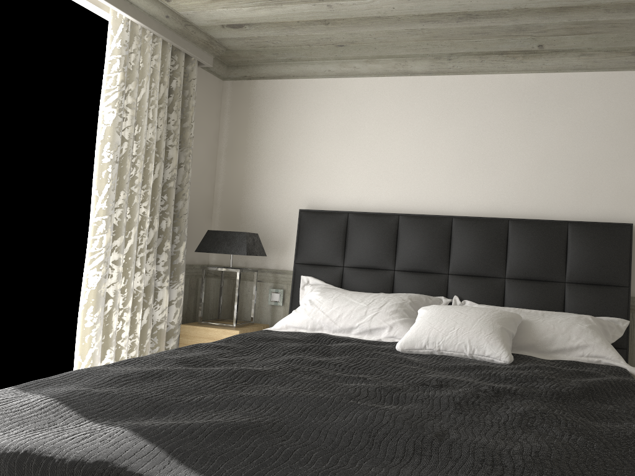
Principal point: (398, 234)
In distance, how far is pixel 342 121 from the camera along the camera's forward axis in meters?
4.26

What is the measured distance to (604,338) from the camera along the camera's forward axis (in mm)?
3127

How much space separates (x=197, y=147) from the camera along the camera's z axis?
4.27 meters

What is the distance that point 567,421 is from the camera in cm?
178

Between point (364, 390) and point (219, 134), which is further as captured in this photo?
point (219, 134)

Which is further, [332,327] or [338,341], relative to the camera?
[332,327]

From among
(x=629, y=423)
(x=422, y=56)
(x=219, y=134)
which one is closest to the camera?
(x=629, y=423)

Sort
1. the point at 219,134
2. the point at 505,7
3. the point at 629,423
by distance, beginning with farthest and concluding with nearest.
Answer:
the point at 219,134
the point at 505,7
the point at 629,423

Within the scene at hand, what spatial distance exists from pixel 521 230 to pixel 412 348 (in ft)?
4.22

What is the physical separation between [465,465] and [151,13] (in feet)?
10.8

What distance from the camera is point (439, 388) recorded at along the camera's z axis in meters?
2.14

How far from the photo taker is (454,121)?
4034 millimetres

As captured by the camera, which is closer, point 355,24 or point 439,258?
point 355,24

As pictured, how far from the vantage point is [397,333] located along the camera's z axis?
131 inches

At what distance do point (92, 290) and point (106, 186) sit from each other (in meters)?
0.62

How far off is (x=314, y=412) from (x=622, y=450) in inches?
36.5

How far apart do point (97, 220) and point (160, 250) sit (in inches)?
22.5

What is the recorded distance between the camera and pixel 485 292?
3745 mm

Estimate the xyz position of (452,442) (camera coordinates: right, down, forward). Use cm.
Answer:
(15, 58, 150)

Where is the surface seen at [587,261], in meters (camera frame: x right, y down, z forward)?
(1.25, 0.19, 3.60)

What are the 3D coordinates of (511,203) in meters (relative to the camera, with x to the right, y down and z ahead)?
(0.81, -0.22, 3.89)

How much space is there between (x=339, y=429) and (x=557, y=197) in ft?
8.91

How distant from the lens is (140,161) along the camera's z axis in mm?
3495
